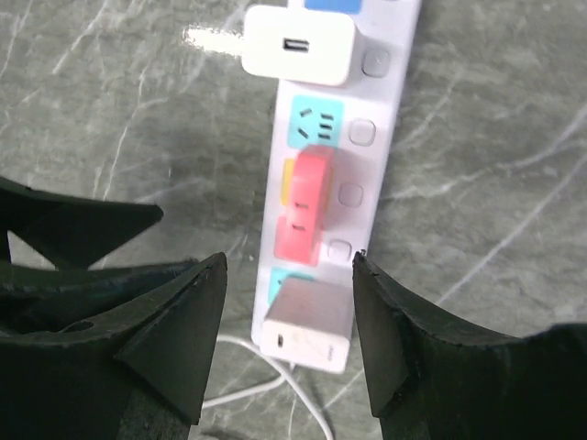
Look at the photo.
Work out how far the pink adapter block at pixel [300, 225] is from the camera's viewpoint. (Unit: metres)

0.198m

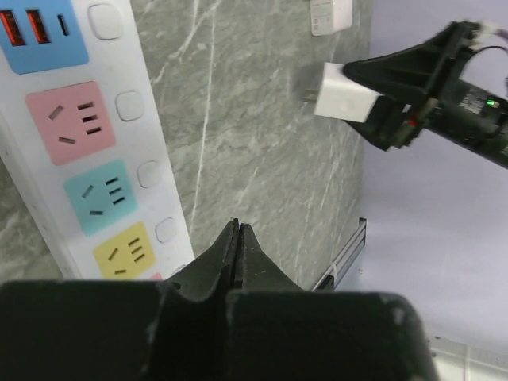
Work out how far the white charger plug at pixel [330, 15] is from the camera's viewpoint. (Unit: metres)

0.344m

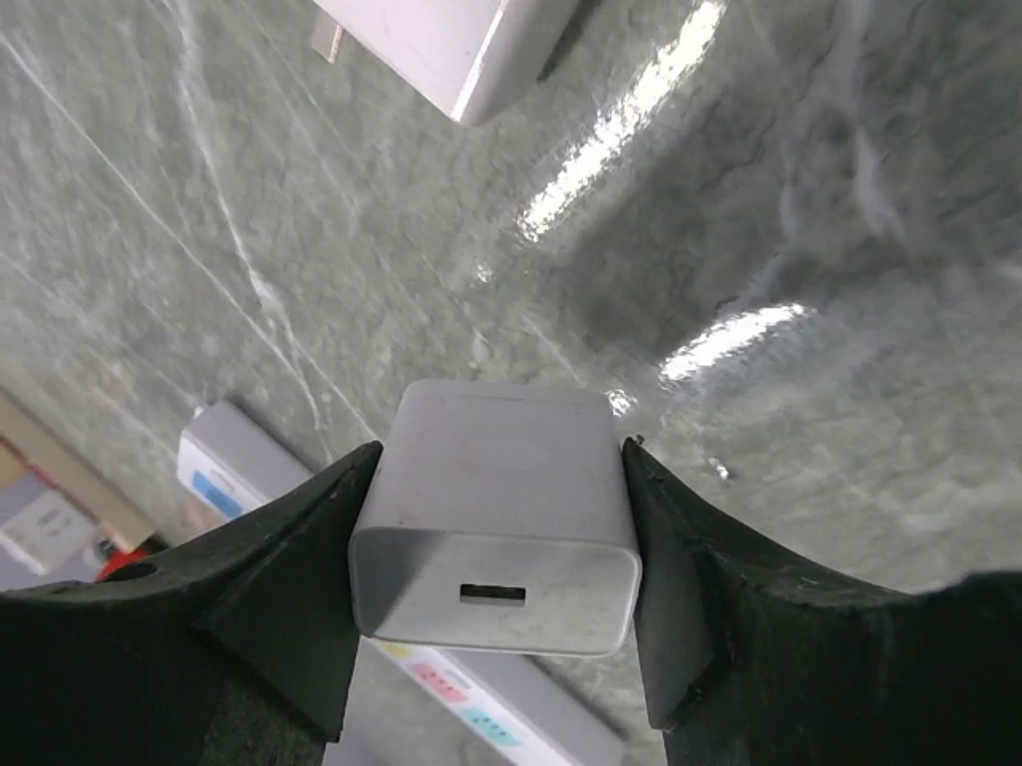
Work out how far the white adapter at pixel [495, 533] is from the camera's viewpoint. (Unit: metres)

0.109m

